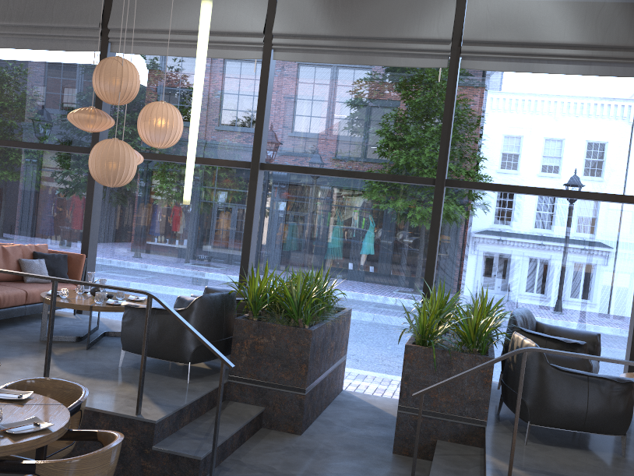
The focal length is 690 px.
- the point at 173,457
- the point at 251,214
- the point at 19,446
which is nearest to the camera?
the point at 19,446

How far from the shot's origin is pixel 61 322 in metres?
7.63

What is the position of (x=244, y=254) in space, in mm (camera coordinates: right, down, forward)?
(-831, 187, 7841)

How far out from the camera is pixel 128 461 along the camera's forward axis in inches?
184

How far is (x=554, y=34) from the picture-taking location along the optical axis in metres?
7.04

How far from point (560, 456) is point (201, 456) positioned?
2.49 metres

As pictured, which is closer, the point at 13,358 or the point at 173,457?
the point at 173,457

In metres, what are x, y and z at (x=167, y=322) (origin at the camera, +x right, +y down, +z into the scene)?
(-1.25, 0.70, 5.72)

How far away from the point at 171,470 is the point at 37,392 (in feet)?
3.40

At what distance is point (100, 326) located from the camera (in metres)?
7.71

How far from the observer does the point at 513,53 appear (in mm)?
7155

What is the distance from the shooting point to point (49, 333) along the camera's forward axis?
4829mm

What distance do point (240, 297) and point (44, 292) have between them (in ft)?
6.72

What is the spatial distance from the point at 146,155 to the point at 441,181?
11.4 ft

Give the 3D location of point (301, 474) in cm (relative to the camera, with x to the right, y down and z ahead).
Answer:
(-11, 169, 494)

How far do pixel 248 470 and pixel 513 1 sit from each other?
5297 millimetres

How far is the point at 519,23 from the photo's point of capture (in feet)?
23.4

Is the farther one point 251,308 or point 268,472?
point 251,308

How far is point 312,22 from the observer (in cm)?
763

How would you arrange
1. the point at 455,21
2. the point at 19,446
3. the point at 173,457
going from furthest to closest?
the point at 455,21, the point at 173,457, the point at 19,446

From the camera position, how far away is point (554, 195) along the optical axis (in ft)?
23.4

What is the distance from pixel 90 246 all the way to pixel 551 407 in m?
5.67
